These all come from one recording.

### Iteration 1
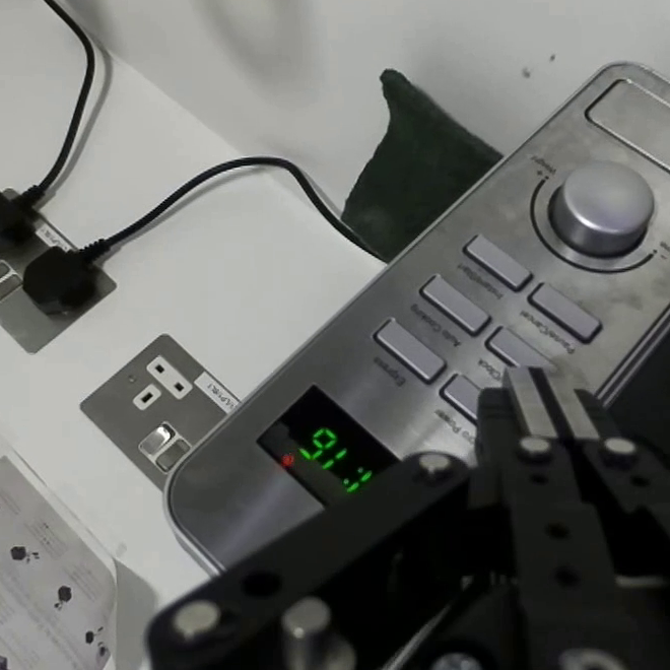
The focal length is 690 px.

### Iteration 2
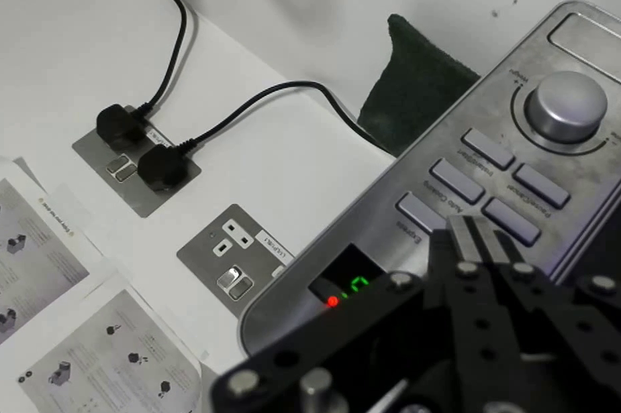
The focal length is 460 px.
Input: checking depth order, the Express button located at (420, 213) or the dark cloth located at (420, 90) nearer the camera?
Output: the Express button
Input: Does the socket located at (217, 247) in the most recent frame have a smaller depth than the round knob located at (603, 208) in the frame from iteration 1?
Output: no
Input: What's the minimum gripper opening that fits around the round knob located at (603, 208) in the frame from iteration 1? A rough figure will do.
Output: 31 millimeters
